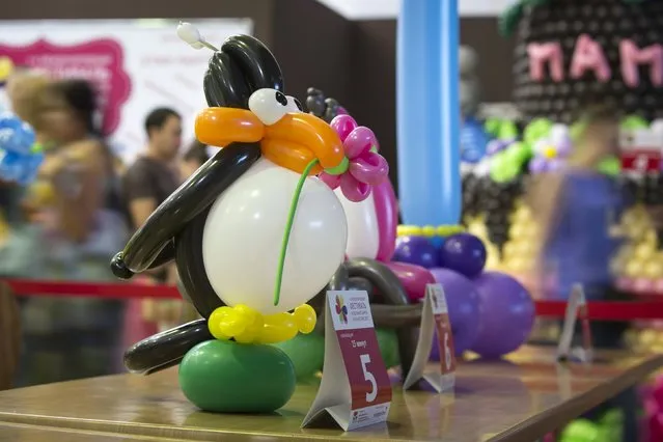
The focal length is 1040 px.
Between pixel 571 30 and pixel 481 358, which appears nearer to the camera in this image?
pixel 481 358

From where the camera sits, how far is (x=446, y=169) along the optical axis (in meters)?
2.88

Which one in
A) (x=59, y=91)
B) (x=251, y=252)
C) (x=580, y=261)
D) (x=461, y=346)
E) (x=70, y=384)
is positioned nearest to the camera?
(x=251, y=252)

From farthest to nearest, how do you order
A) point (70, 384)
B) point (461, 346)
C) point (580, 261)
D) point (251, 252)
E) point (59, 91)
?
point (59, 91), point (580, 261), point (461, 346), point (70, 384), point (251, 252)

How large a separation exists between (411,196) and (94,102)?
12.2ft

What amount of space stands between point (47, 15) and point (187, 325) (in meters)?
5.21

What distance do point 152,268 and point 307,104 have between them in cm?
65

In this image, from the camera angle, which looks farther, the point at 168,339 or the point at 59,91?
the point at 59,91

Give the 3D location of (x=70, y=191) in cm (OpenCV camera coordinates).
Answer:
(-148, -17, 587)

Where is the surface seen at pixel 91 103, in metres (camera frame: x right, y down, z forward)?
(-1.41, -0.69, 6.13)

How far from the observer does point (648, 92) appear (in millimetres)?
5648

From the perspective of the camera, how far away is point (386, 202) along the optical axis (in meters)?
2.21

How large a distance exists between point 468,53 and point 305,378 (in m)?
4.56

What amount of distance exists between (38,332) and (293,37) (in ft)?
7.42

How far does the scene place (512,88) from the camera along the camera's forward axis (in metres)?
6.94

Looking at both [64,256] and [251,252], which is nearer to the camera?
[251,252]

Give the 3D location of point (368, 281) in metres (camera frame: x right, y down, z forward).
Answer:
(0.07, 0.12, 2.05)

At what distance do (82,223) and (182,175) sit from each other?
656mm

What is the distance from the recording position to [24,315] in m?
5.70

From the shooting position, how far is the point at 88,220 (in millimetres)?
5871

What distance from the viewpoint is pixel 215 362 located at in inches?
59.6

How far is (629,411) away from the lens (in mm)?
3242

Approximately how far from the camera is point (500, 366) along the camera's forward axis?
102 inches
